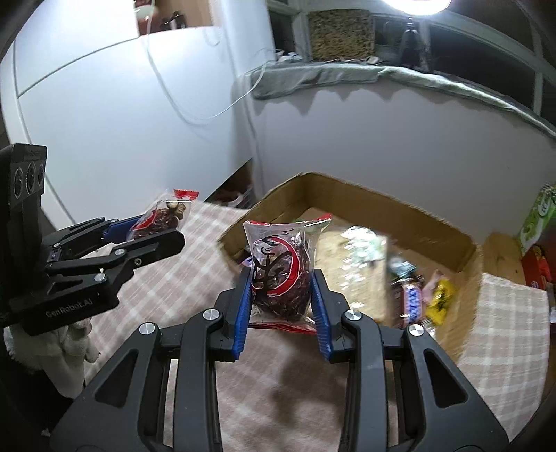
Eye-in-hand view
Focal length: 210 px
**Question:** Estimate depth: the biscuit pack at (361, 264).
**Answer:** The biscuit pack at (361, 264) sits about 202 mm away.

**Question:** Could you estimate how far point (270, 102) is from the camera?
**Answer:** Looks like 620 mm.

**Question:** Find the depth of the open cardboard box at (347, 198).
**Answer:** The open cardboard box at (347, 198) sits about 276 mm away.

